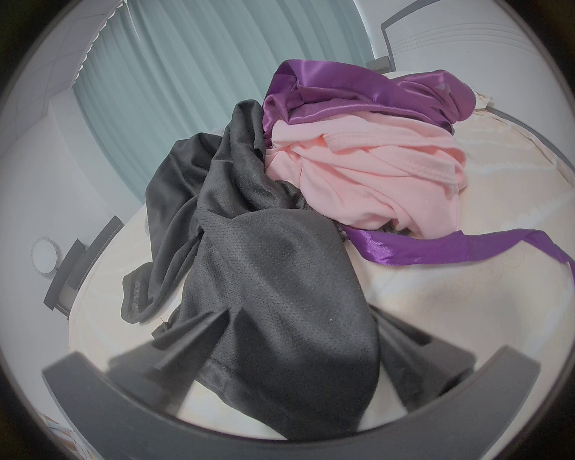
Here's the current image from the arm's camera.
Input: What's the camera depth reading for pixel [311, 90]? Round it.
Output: around 4 inches
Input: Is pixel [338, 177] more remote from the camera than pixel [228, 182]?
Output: no
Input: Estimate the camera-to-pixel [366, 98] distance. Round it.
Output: around 4 inches
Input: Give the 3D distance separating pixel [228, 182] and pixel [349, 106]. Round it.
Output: around 5 inches
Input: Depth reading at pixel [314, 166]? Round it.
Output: around 5 inches
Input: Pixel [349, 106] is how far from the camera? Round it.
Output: around 4 inches
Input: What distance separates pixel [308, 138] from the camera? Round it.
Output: around 4 inches
